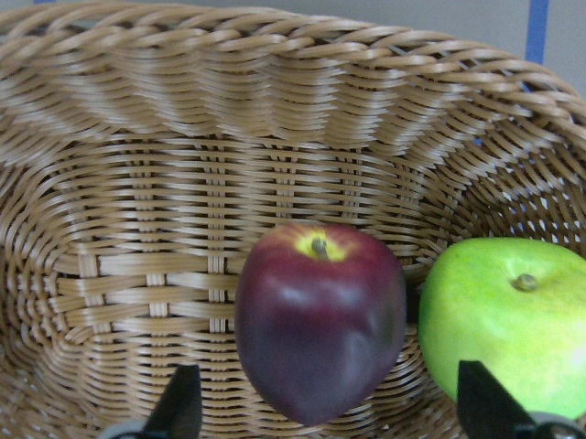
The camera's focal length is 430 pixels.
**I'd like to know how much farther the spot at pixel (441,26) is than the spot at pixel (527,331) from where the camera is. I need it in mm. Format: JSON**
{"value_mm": 46}

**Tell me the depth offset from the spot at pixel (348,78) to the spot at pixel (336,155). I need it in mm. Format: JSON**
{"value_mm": 49}

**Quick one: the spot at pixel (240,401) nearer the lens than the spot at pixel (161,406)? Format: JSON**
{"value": false}

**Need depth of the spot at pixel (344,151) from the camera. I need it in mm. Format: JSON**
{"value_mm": 213}

